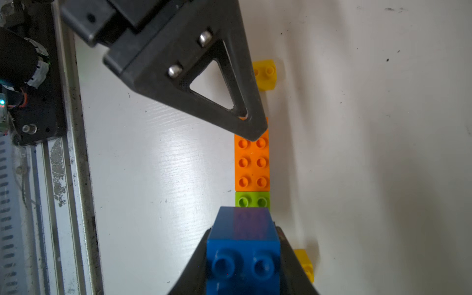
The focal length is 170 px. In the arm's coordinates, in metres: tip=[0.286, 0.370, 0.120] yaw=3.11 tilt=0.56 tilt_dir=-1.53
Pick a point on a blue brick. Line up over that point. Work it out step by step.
Blue brick: at (243, 243)
Going straight down, the gripper lands at: (238, 240)
Gap right in the image ≈ 0.004 m
Gap up in the image ≈ 0.009 m
Image right, in the arm's axes = (cos(yaw), sin(yaw)) = (cos(3.11), sin(3.11)) = (-1.000, 0.032)
Image up, in the arm's axes = (-sin(yaw), cos(yaw)) = (-0.032, -1.000)
Move = gap right × image right + gap up × image up = 0.004 × (-1.000, 0.032) + 0.009 × (-0.032, -1.000) = (-0.004, -0.009) m
Target = tip + move = (0.286, 0.370) + (-0.004, -0.009) = (0.282, 0.361) m
Length of the move = √((-0.004)² + (-0.009)²) = 0.010 m
Lined up already (within 0.02 m)? 0.010 < 0.02, so yes
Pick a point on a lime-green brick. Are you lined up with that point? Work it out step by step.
Lime-green brick: at (248, 199)
Going straight down, the gripper lands at: (238, 240)
Gap right in the image ≈ 0.007 m
Gap up in the image ≈ 0.012 m
Image right, in the arm's axes = (cos(yaw), sin(yaw)) = (cos(3.11), sin(3.11)) = (-1.000, 0.032)
Image up, in the arm's axes = (-sin(yaw), cos(yaw)) = (-0.032, -1.000)
Move = gap right × image right + gap up × image up = 0.007 × (-1.000, 0.032) + 0.012 × (-0.032, -1.000) = (-0.007, -0.012) m
Target = tip + move = (0.286, 0.370) + (-0.007, -0.012) = (0.279, 0.358) m
Length of the move = √((-0.007)² + (-0.012)²) = 0.014 m
Lined up (within 0.02 m)? 0.014 < 0.02, so yes
